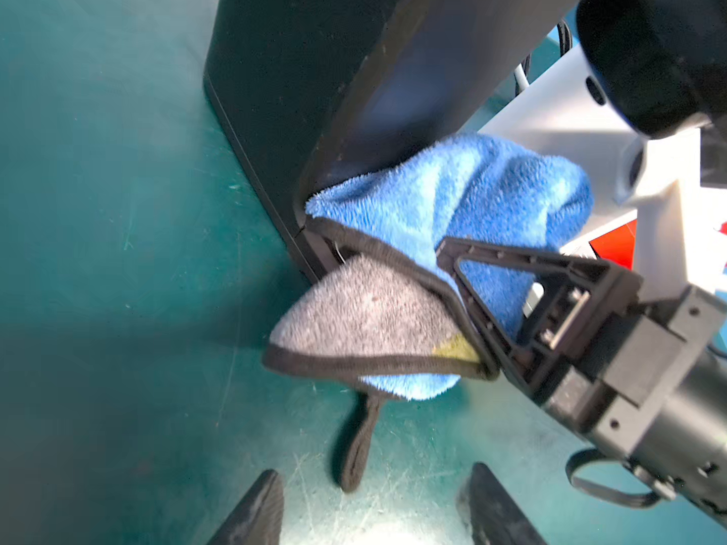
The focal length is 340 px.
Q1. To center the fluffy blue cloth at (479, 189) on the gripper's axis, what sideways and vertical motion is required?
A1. Right 5 centimetres, up 4 centimetres

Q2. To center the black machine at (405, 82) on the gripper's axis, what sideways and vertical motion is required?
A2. Right 1 centimetre, up 9 centimetres

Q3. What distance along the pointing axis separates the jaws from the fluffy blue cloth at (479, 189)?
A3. Approx. 11 centimetres

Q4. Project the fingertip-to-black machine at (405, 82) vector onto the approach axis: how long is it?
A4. Approx. 7 centimetres

